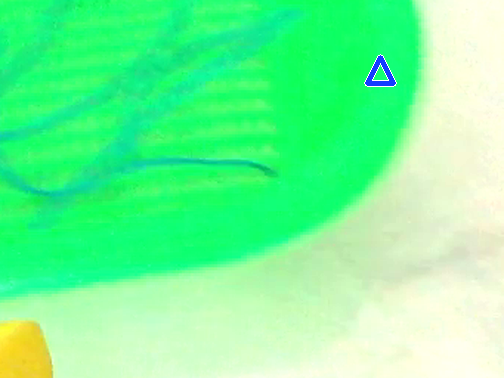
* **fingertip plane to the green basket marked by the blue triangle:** 8.0 cm
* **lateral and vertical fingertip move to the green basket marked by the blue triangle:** 1.2 cm to the right; 1.8 cm up
